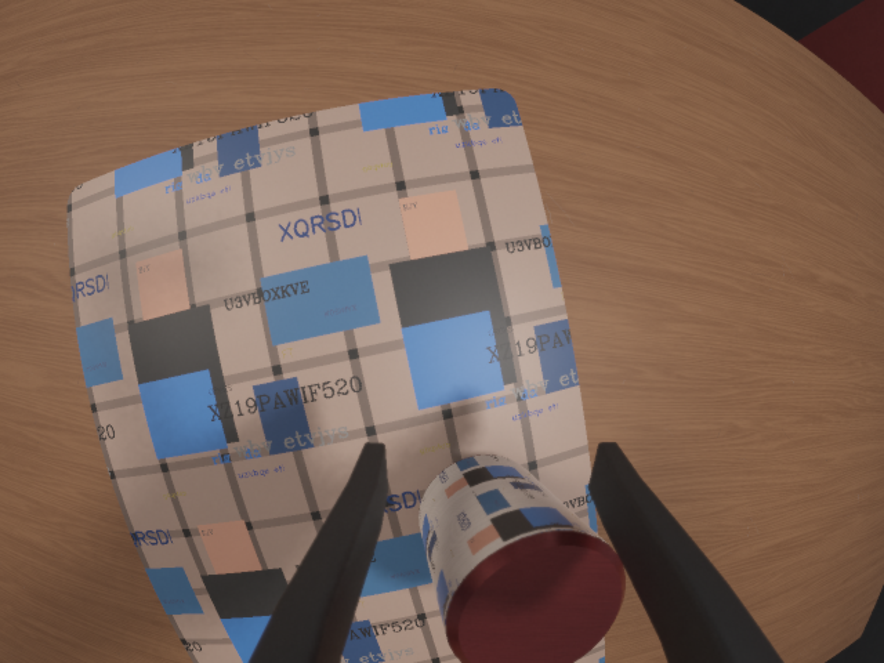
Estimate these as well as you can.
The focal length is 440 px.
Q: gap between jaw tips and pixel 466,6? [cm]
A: 28.8 cm
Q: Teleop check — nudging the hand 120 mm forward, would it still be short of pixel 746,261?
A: yes
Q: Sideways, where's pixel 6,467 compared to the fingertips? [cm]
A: 33.8 cm left
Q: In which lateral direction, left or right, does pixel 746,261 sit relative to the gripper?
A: right
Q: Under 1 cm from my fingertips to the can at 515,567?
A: no
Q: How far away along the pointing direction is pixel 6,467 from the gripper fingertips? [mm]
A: 23 mm
